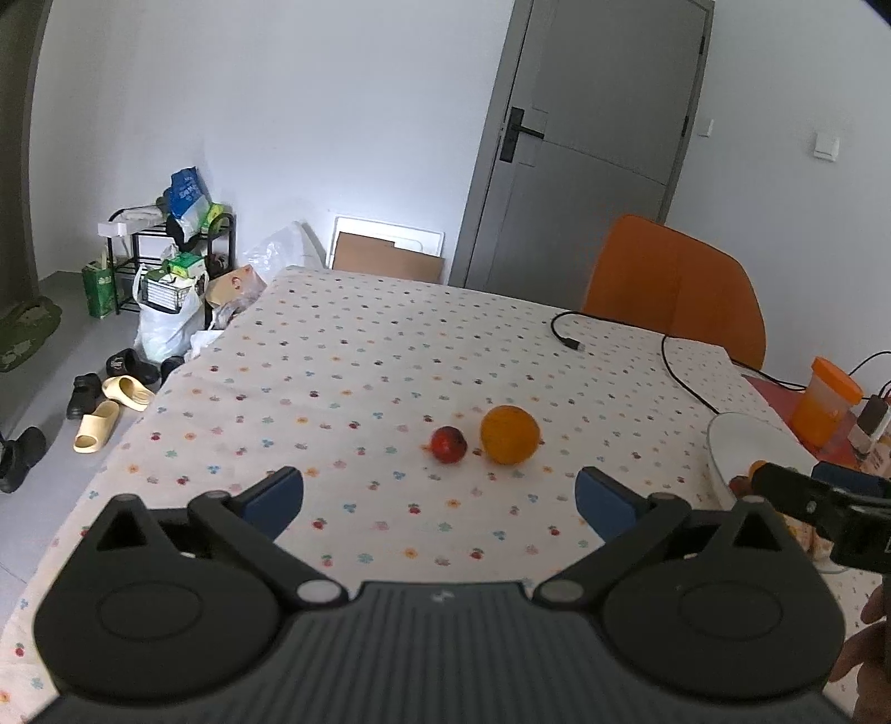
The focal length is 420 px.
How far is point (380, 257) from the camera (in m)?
1.64
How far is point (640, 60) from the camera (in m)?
1.22
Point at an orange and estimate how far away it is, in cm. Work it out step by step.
Location: (508, 431)
Edge pixels: (480, 435), (539, 435)
Span in the image = 539 - 480 = 59 px
Actual span ≈ 4.1 cm
Depth = focal length · actual span / span in the image = 420 · 4.1 / 59 = 29.2 cm
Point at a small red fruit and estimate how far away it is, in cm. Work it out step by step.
Location: (446, 443)
Edge pixels: (438, 428), (457, 461)
Span in the image = √((457 - 438)² + (461 - 428)²) = 38 px
Actual span ≈ 2.5 cm
Depth = focal length · actual span / span in the image = 420 · 2.5 / 38 = 27.6 cm
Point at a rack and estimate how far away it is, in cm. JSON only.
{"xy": [224, 224], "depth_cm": 152.8}
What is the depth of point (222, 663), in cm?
3.9
